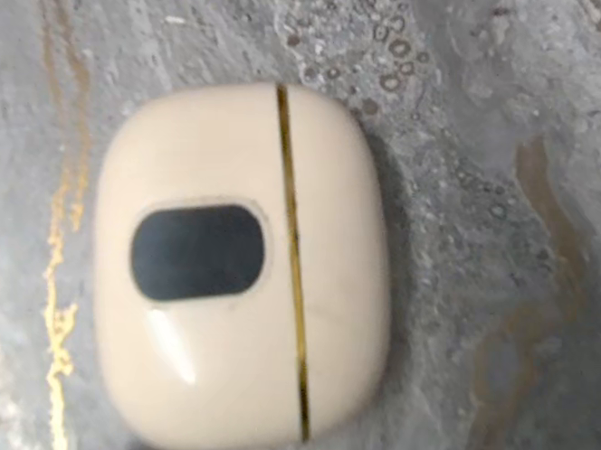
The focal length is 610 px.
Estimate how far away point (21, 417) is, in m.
0.100
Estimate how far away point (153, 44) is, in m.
0.118
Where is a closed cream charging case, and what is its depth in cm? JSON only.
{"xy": [239, 267], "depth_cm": 8.8}
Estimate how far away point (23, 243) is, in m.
0.106
